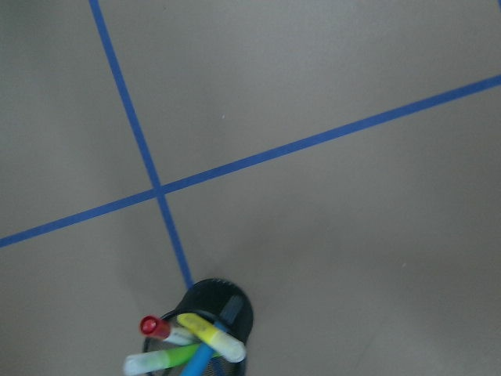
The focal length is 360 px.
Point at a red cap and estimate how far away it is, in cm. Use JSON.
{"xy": [153, 327], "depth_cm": 27.6}
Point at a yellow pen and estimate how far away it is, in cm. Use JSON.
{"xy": [228, 346], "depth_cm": 28.2}
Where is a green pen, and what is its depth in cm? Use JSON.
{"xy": [153, 360], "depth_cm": 29.0}
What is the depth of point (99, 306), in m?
0.419
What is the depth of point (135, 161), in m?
0.404
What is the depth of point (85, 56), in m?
0.404
